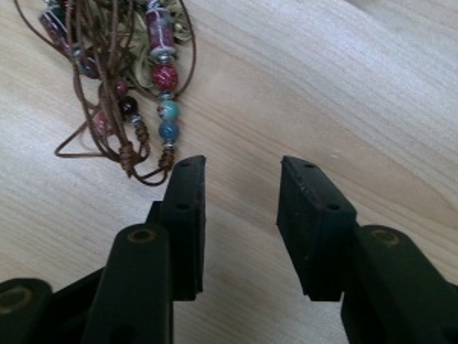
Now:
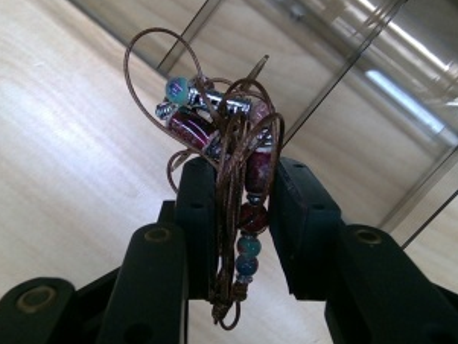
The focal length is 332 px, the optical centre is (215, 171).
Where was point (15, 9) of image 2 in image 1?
out of view
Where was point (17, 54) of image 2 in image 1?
out of view
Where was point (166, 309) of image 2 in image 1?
on the gripper
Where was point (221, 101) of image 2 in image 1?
moved
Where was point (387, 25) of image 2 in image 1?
out of view
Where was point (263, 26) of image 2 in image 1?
out of view
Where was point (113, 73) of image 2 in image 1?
out of view
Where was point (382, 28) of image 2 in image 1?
out of view
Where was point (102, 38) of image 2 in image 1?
out of view
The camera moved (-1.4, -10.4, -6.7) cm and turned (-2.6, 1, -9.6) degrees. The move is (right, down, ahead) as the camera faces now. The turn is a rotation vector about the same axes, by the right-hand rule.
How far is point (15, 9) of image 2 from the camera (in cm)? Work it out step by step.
Same point in image 1: out of view, so can't triangulate
Estimated depth ≈ 18.0 cm
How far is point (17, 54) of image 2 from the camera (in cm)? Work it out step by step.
Same point in image 1: out of view, so can't triangulate
Estimated depth ≈ 18.3 cm
